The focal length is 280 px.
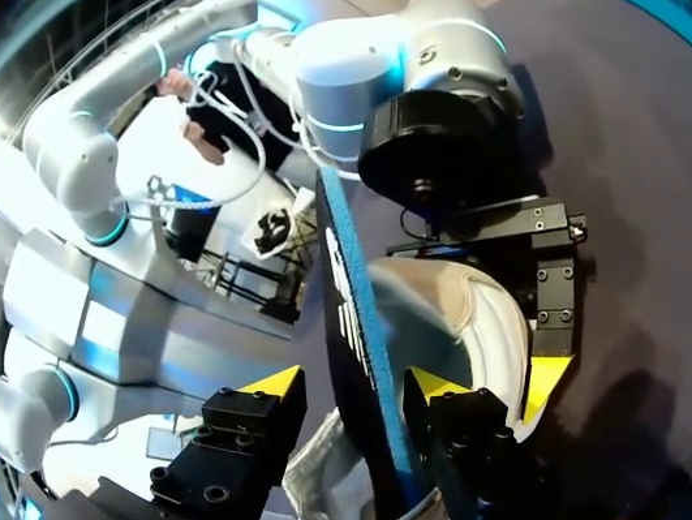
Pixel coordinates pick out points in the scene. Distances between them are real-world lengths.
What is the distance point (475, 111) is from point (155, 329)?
652 mm

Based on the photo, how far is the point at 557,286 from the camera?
10.1 cm

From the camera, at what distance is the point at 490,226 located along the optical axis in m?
0.128

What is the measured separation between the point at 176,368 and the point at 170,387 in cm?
7.7

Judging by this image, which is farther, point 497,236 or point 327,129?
point 327,129

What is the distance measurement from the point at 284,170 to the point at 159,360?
100.4 cm

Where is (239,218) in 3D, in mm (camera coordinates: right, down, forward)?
(-1122, -442, 2712)

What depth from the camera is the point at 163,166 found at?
7.460 feet

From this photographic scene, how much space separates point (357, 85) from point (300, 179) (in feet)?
3.694

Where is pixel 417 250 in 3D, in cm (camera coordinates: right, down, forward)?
(4.7, -0.6, 17.7)

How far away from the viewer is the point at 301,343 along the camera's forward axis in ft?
1.273

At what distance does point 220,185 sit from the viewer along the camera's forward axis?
2.596 metres

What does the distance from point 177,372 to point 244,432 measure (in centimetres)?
62.4

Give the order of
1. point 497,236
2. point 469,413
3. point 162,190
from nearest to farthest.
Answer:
point 469,413
point 497,236
point 162,190

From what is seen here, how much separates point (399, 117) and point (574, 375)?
167mm

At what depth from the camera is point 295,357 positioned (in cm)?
38.8

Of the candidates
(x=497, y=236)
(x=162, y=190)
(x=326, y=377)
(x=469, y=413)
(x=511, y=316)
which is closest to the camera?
(x=469, y=413)

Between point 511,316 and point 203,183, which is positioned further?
point 203,183

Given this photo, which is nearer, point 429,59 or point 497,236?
point 497,236

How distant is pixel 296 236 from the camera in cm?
258.7

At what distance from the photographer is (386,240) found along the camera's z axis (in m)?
0.321

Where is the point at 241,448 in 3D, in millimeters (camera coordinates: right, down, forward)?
(-31, 55, 62)

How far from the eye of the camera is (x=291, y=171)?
1.249 metres
